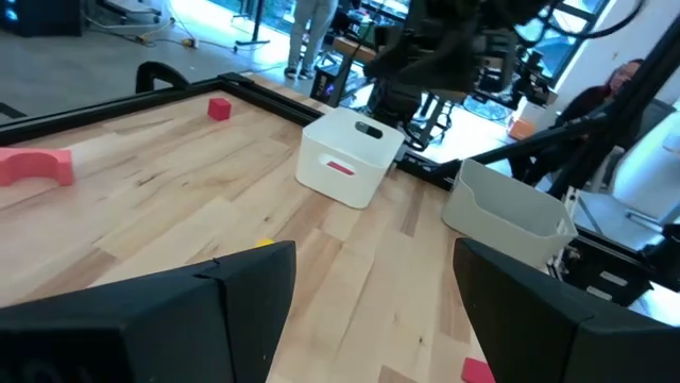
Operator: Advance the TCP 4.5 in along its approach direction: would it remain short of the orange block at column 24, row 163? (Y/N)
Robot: Y
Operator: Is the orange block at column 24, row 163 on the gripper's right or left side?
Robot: left
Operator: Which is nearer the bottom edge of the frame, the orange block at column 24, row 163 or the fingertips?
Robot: the fingertips
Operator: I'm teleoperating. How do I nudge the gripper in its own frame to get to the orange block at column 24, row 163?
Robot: left: 13.9 in, down: 1.5 in and forward: 10.1 in
